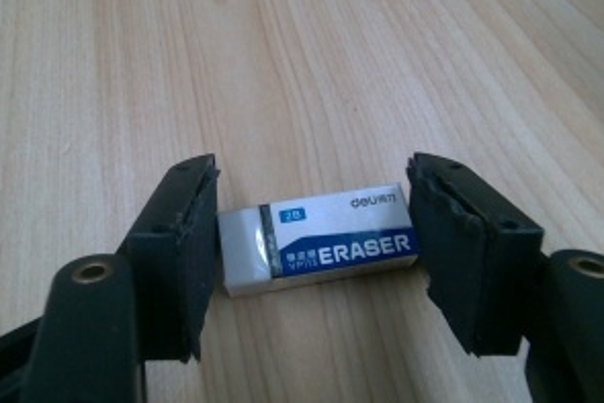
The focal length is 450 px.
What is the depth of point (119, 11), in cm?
15.0
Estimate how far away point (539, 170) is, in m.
0.119
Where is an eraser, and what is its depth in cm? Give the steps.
Pixel: (322, 238)
Edge pixels: (310, 196), (325, 281)
Size in the image = sqrt((325 - 310)^2 + (281 - 196)^2) = 86 px
True size ≈ 1.9 cm
Distance = focal length * true size / size in the image = 450 * 1.9 / 86 = 9.9 cm
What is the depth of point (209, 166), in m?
0.089
